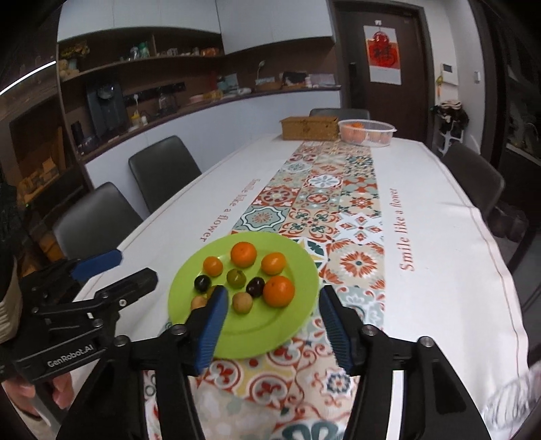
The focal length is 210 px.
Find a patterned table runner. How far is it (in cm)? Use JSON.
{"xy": [291, 391], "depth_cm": 17.5}
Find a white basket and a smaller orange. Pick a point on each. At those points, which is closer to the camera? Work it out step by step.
White basket: at (376, 133), depth ≈ 70.3 cm
Smaller orange: at (273, 263), depth ≈ 29.0 cm
Comparison: 29.0 < 70.3
Closer to the camera: smaller orange
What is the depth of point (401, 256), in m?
0.295
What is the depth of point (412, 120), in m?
1.593
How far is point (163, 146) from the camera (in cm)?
95.4
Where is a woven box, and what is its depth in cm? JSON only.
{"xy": [296, 127], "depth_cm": 85.6}
